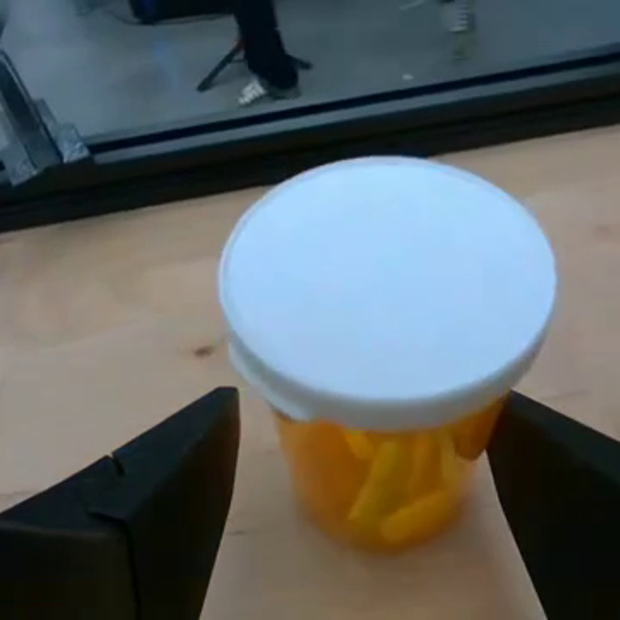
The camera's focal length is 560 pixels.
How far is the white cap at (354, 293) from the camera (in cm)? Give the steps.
Actual size: about 4.9 cm
Edges: (219, 293), (553, 293)
Apparent size = 553 - 219 = 334 px
Depth = focal length * actual size / apparent size = 560 * 4.9 / 334 = 8.2 cm
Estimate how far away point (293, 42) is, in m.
2.213
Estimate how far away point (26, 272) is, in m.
0.185
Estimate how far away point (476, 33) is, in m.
2.105
